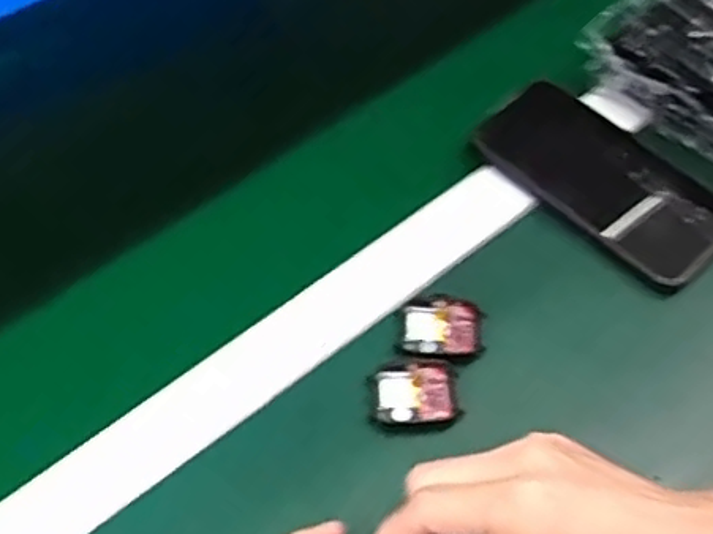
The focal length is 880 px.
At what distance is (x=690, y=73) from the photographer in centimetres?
52.1

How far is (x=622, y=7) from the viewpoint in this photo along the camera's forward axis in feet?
1.787

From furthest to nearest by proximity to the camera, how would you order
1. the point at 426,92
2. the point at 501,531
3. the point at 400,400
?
the point at 426,92 → the point at 400,400 → the point at 501,531

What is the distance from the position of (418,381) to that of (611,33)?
258mm

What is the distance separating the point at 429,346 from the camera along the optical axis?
475mm

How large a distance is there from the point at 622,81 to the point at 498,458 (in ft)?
0.951

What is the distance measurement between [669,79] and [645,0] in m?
0.049

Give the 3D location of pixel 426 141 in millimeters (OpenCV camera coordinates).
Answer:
(48, -87, 608)

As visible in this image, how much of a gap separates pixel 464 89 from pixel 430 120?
3.4cm

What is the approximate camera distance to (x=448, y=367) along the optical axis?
47.3 centimetres

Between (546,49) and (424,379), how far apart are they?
257 mm

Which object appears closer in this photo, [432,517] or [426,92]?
[432,517]

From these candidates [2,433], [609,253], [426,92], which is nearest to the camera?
[609,253]

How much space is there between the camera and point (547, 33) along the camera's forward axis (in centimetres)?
59.0

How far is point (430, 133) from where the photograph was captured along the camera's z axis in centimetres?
61.2

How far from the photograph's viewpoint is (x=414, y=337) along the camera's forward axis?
0.481 meters

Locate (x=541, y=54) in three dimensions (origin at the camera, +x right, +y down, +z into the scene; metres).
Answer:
(0.124, -0.143, 0.593)

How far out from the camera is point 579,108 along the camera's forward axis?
0.557 meters

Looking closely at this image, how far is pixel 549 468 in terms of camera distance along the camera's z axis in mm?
370

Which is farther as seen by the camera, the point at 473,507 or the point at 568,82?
the point at 568,82

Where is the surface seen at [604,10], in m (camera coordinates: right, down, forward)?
(0.157, -0.163, 0.558)

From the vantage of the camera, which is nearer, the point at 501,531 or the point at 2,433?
the point at 501,531

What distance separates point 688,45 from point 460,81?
16.0cm
